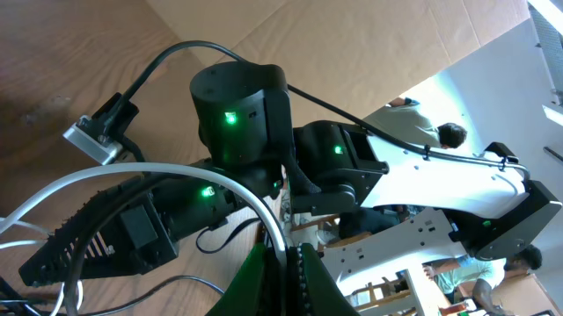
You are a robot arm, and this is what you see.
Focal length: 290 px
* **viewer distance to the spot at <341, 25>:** 77 cm
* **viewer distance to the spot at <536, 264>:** 189 cm
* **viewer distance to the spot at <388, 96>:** 87 cm
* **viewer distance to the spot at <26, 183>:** 32 cm
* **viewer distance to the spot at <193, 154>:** 60 cm
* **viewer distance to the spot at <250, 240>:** 61 cm
